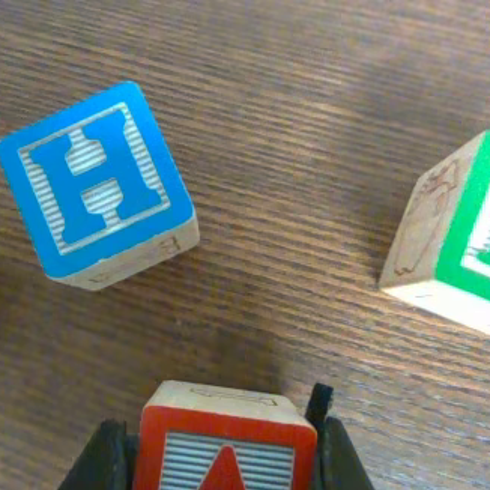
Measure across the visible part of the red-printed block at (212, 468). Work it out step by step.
Actual size ≈ 2.6 cm
Edge pixels: (138, 459), (308, 480)
Size in the image = √((308 − 138)² + (480 − 459)²) = 171 px
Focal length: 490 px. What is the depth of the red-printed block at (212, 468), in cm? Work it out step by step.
Distance = focal length × actual size ÷ size in the image = 490 × 2.6 ÷ 171 = 7.5 cm
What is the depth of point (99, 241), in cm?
8.7
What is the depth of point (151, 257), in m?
0.105
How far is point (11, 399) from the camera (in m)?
0.117
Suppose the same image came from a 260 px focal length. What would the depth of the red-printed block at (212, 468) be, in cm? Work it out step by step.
Distance = focal length × actual size ÷ size in the image = 260 × 2.6 ÷ 171 = 4.0 cm
